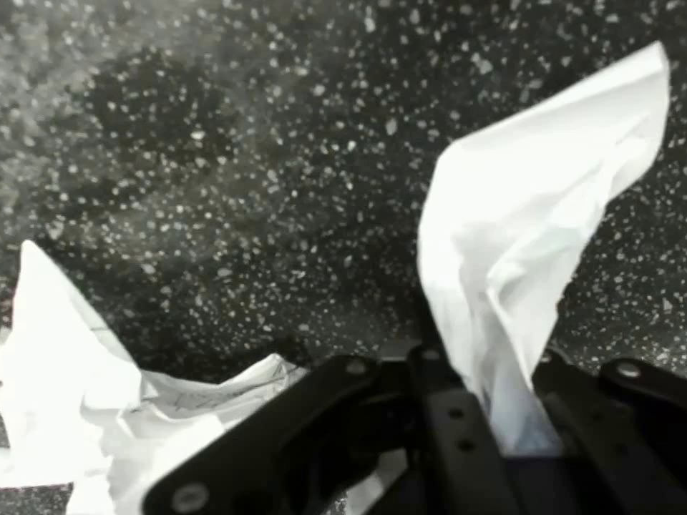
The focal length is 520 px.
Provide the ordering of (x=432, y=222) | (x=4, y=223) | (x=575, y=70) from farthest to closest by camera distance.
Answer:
(x=4, y=223) > (x=432, y=222) > (x=575, y=70)

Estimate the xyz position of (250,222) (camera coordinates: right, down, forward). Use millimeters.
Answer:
(-28, -10, 157)

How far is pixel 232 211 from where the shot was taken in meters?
0.155

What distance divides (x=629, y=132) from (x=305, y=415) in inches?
3.99

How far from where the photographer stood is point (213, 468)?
0.090 metres

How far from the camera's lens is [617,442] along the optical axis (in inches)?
3.50

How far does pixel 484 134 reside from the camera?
0.133 m

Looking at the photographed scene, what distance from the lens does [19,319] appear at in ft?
0.559

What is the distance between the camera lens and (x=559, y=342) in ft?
0.577

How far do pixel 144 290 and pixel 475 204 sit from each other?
4.34 inches

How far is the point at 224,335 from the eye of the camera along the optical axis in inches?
7.36

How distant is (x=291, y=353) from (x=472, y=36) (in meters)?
0.121

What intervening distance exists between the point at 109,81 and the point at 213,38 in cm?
3.0

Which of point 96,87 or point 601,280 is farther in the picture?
point 601,280

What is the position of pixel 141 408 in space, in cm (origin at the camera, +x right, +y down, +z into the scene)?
(-6.7, 5.0, 17.6)

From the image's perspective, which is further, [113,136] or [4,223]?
[4,223]

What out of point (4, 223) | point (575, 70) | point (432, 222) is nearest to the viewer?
point (575, 70)

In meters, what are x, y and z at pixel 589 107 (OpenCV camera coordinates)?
(0.059, -0.036, 0.125)

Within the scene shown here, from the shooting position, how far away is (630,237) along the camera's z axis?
0.487ft

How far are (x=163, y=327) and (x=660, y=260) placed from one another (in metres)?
0.162

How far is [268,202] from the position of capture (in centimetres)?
15.2

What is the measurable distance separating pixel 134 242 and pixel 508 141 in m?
0.114

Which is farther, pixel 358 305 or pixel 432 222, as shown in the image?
pixel 358 305
